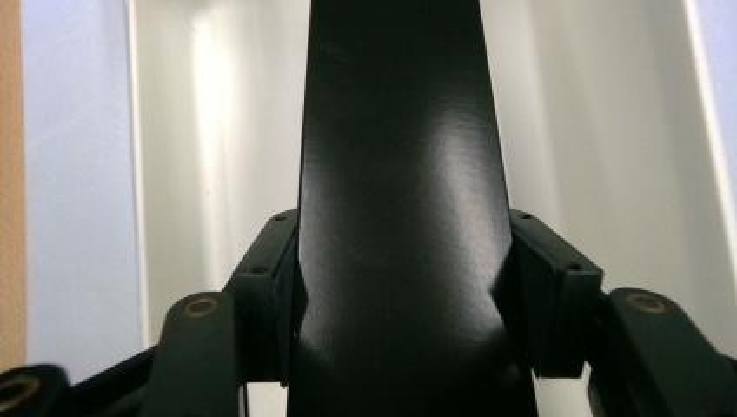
Query: What's the camera's distance to pixel [280, 264]? Answer in centimetres.
Result: I'd estimate 7.3 cm.
Query: Of pixel [68, 65] and pixel [730, 287], which is a longer way from the camera?
Result: Looks like pixel [68, 65].
Query: Say the depth of pixel [183, 119]. Answer in centimetres.
Result: Maybe 17.8 cm.
Query: Depth estimate for pixel [132, 179], please. Answer in centimetres.
Result: It's 18.0 cm away.
Query: Guess how far pixel [378, 367] is from the lens. Answer in centimetres.
Result: Close to 7.7 cm.
Query: If I'm looking through this camera, how far away is pixel [61, 105]? Answer in centimetres.
Result: Maybe 17.9 cm.
